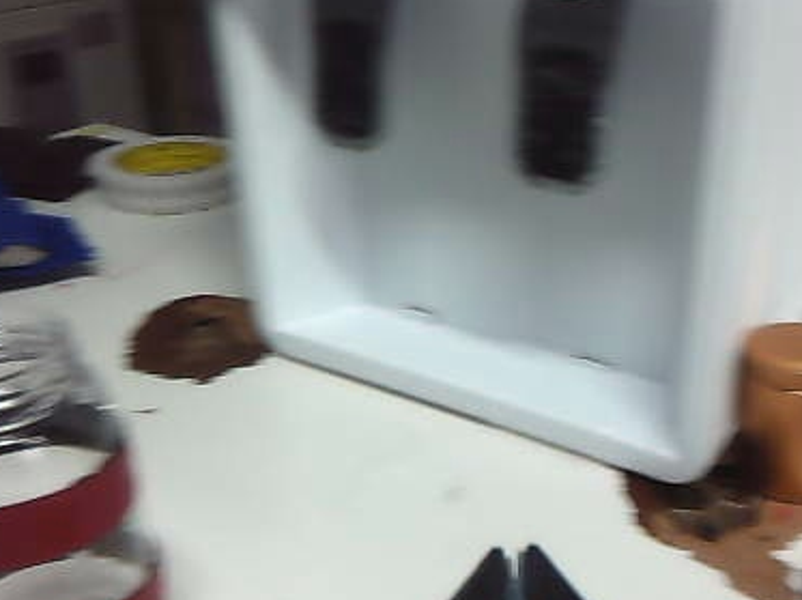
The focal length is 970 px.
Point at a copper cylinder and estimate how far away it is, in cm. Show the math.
Position in the image: (796, 362)
Edge pixels: (781, 500), (800, 323)
Size in pixels = √((800 - 781)² + (500 - 323)²) = 178 px
True size ≈ 7.8 cm
Distance = focal length · true size / size in pixels = 970 · 7.8 / 178 = 42.5 cm
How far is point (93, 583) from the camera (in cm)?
28.7
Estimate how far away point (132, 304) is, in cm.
58.4
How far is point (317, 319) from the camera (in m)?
0.525
